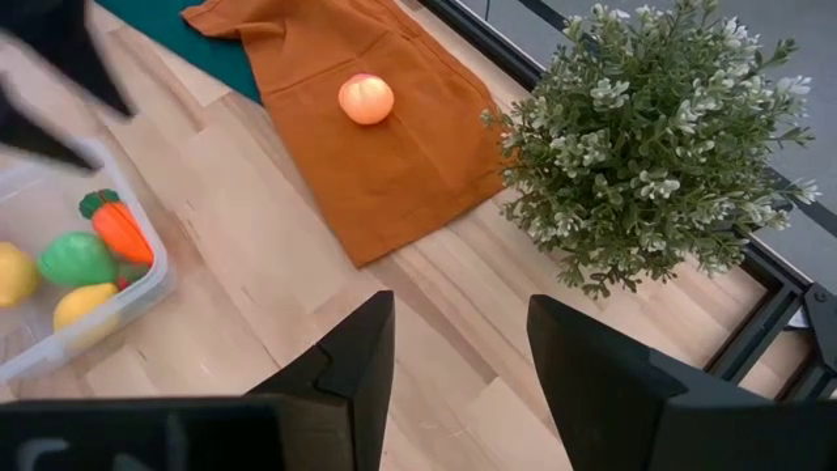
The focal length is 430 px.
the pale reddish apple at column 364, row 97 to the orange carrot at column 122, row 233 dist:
25.7 centimetres.
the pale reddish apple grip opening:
5.3 centimetres.
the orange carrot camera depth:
37.8 centimetres.
